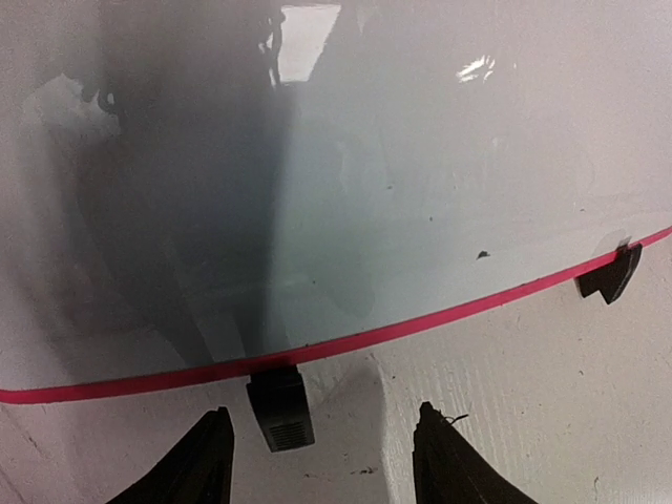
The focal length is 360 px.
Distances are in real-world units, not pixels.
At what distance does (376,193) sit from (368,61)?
0.03m

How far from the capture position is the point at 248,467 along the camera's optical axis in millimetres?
105

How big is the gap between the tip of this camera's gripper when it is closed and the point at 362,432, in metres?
0.03

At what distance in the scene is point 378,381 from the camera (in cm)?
12.1

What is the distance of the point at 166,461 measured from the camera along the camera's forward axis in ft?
0.21

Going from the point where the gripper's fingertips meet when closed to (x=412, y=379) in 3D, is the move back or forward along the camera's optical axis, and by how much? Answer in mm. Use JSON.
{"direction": "forward", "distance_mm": 30}

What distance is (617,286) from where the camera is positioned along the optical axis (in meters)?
0.13

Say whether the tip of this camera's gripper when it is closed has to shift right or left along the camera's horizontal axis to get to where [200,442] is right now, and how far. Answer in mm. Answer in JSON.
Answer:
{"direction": "left", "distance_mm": 30}

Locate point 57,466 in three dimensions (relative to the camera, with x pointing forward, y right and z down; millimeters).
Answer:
(90, -102, 83)

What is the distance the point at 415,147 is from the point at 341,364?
0.277 feet

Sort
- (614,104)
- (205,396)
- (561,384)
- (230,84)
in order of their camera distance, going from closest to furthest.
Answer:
(230,84) < (614,104) < (205,396) < (561,384)

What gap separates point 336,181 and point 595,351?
171mm

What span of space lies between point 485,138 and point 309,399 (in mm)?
98

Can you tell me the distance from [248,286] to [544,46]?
0.08 meters

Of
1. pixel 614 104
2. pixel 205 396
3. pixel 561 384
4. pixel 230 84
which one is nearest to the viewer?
pixel 230 84

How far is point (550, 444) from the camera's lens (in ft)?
0.41

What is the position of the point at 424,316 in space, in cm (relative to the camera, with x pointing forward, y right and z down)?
(10.0, 2.8, 2.1)

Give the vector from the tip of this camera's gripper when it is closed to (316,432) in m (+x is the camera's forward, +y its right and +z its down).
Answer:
(0.019, -0.004, 0.013)

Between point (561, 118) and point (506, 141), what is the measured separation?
19 mm

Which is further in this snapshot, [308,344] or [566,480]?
[566,480]

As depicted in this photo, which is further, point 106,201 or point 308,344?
point 308,344

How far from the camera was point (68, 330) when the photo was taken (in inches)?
2.44

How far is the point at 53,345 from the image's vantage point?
6.3 centimetres

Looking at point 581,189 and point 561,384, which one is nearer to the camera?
point 581,189

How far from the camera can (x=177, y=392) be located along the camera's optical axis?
108 mm

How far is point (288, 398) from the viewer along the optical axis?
0.08m

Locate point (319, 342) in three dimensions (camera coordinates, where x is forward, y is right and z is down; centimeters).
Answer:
(9.0, -0.2, 2.5)
